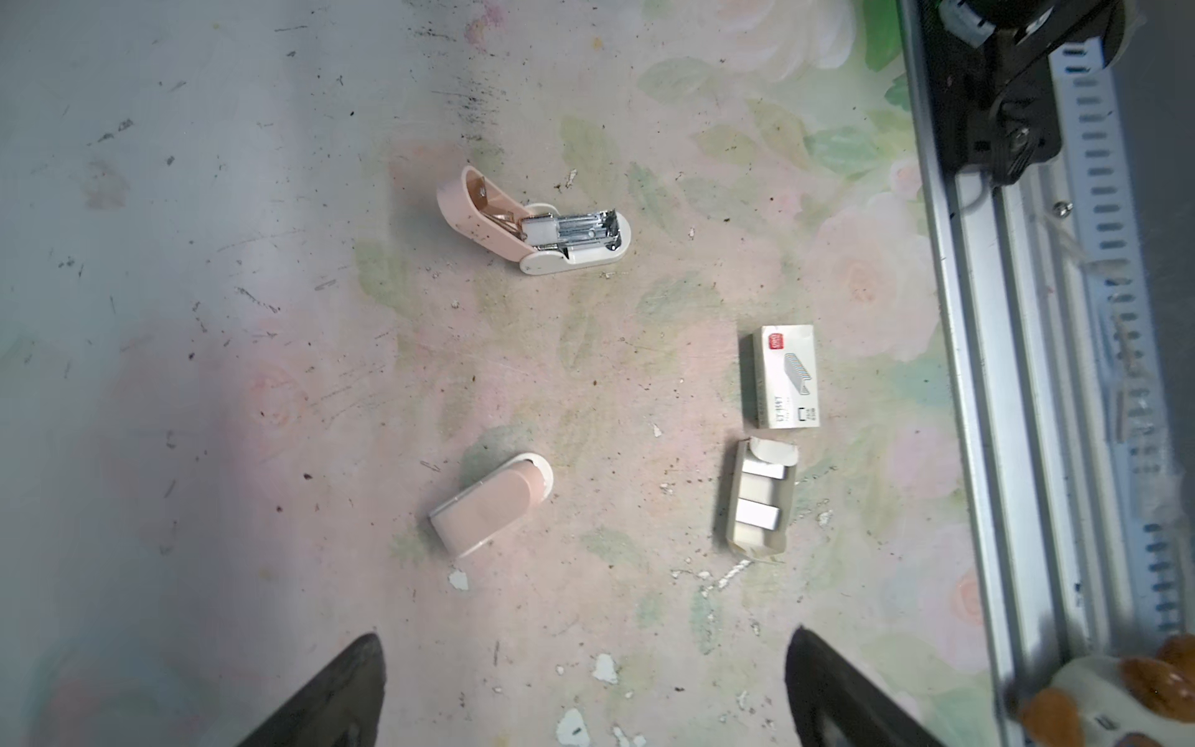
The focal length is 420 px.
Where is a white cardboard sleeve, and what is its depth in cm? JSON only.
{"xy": [786, 364], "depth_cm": 23.3}
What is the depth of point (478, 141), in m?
0.249
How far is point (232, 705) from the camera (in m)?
0.226
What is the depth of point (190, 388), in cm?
23.4
